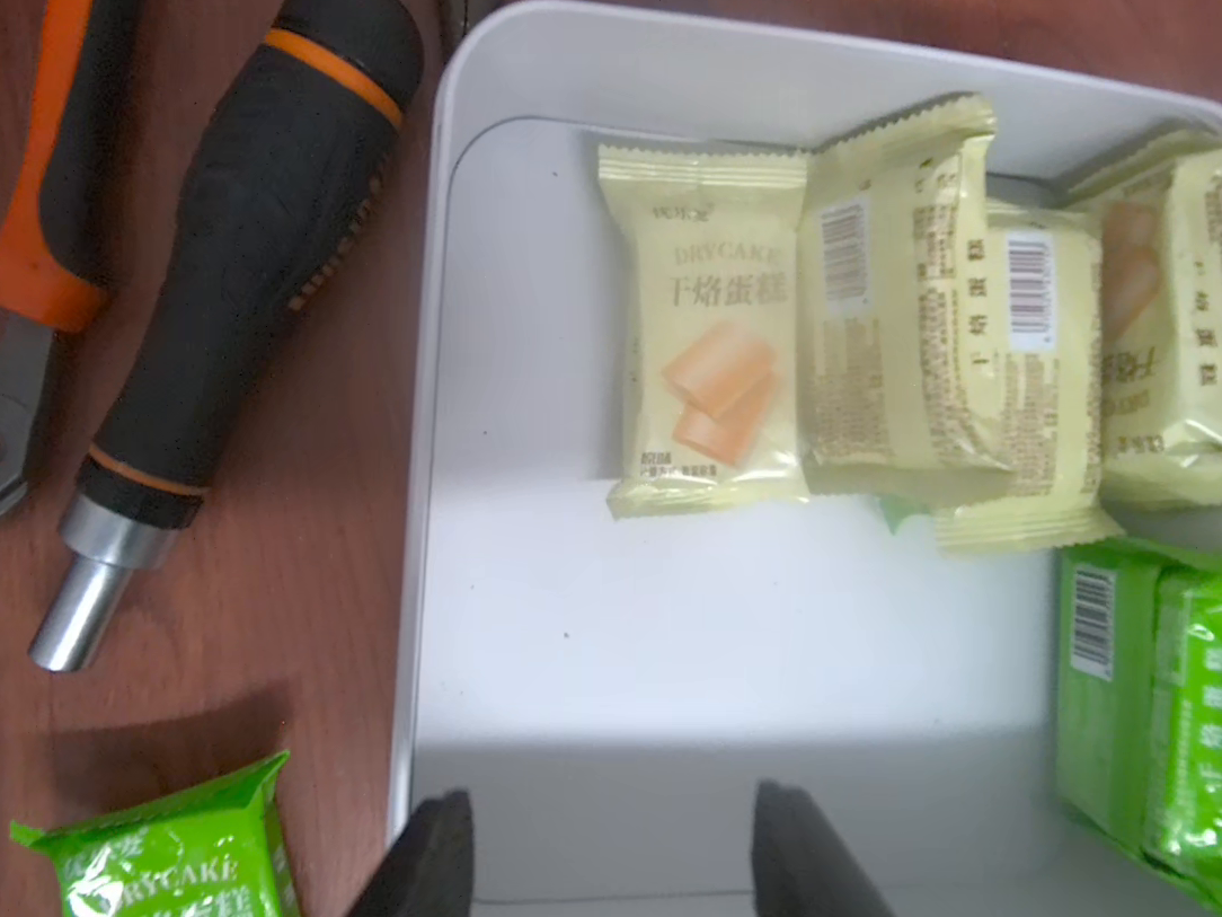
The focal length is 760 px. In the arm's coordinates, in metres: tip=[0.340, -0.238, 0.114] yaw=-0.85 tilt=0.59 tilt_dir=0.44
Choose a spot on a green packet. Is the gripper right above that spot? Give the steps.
Green packet: at (174, 873)
Going straight down, the gripper lands at: (554, 632)
Error right in the image ≈ -0.082 m
Error up in the image ≈ -0.041 m
Image right, in the arm's axes = (cos(yaw), sin(yaw)) = (cos(-0.85), sin(-0.85)) = (0.660, -0.751)
Image up, in the arm's axes = (-sin(yaw), cos(yaw)) = (0.751, 0.660)
Move = error right · image right + error up · image up = -0.082 · (0.660, -0.751) + (-0.041) · (0.751, 0.660) = (-0.085, 0.035) m
Goal = tip + move = (0.340, -0.238) + (-0.085, 0.035) = (0.255, -0.203) m
Length of the move = √((-0.085)² + 0.035²) = 0.092 m
Lined up (within 0.02 m)? 0.092 ≥ 0.02, so no
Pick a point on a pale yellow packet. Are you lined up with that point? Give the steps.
Pale yellow packet: at (707, 211)
Going straight down, the gripper lands at: (554, 632)
Error right in the image ≈ 0.038 m
Error up in the image ≈ 0.100 m
Image right, in the arm's axes = (cos(yaw), sin(yaw)) = (cos(-0.85), sin(-0.85)) = (0.660, -0.751)
Image up, in the arm's axes = (-sin(yaw), cos(yaw)) = (0.751, 0.660)
Move = error right · image right + error up · image up = 0.038 · (0.660, -0.751) + 0.100 · (0.751, 0.660) = (0.100, 0.037) m
Goal = tip + move = (0.340, -0.238) + (0.100, 0.037) = (0.440, -0.201) m
Length of the move = √(0.100² + 0.037²) = 0.107 m
Lined up (within 0.02 m)? 0.107 ≥ 0.02, so no
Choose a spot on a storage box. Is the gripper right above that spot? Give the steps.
Storage box: at (631, 667)
Going straight down, the gripper lands at: (554, 632)
Error right in the image ≈ 0.020 m
Error up in the image ≈ -0.009 m
Image right, in the arm's axes = (cos(yaw), sin(yaw)) = (cos(-0.85), sin(-0.85)) = (0.660, -0.751)
Image up, in the arm's axes = (-sin(yaw), cos(yaw)) = (0.751, 0.660)
Move = error right · image right + error up · image up = 0.020 · (0.660, -0.751) + (-0.009) · (0.751, 0.660) = (0.006, -0.021) m
Goal = tip + move = (0.340, -0.238) + (0.006, -0.021) = (0.346, -0.259) m
Length of the move = √(0.006² + (-0.021)²) = 0.022 m
Lined up (within 0.02 m)? 0.022 ≥ 0.02, so no
